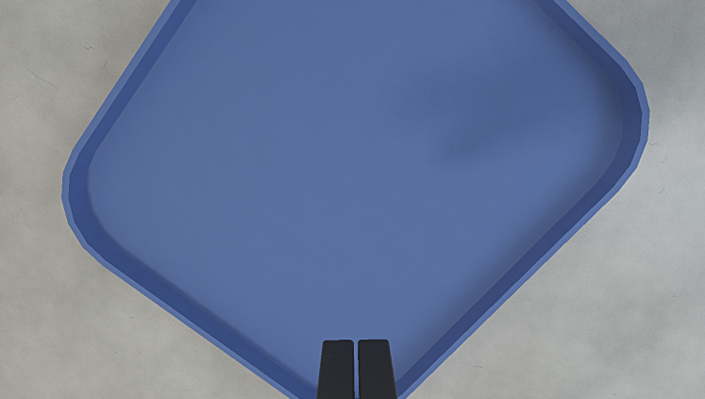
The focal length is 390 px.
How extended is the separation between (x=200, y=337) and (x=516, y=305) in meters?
0.229

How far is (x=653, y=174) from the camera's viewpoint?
253 millimetres

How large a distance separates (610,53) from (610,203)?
0.096m

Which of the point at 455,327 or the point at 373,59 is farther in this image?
the point at 455,327

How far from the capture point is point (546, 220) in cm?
25.8

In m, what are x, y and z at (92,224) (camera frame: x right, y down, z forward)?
(-0.174, 0.017, 0.259)

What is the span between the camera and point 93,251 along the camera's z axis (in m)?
0.250

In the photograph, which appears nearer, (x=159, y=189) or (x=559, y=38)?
(x=559, y=38)

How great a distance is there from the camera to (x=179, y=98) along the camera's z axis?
0.243 metres

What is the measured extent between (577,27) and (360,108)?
130 millimetres

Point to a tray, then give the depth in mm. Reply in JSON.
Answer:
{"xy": [352, 159], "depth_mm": 250}

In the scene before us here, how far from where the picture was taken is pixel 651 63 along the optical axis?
23.8cm

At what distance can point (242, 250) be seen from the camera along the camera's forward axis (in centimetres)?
26.6

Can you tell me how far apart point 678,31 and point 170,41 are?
0.998 ft

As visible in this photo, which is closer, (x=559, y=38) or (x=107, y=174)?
(x=559, y=38)

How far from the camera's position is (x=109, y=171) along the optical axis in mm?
254

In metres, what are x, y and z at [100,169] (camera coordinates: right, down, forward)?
(-0.166, -0.020, 0.254)

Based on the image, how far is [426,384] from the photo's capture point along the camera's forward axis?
0.292 m
